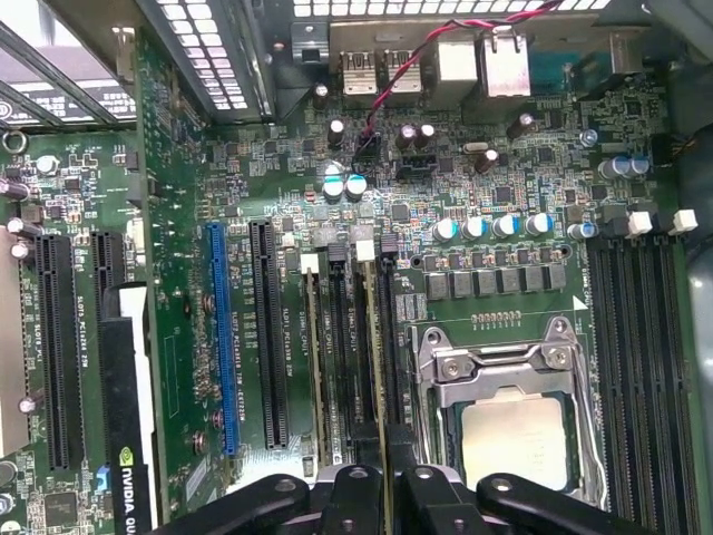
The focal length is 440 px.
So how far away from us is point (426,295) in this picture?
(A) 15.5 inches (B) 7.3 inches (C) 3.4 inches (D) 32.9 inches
B
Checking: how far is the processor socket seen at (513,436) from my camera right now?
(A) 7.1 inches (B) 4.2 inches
A
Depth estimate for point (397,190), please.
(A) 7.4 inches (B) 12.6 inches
A
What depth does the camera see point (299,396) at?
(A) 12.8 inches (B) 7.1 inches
B
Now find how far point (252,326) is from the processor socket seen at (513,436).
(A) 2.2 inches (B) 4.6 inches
B
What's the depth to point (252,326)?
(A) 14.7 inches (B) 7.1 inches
B
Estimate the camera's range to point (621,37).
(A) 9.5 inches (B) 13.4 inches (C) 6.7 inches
C
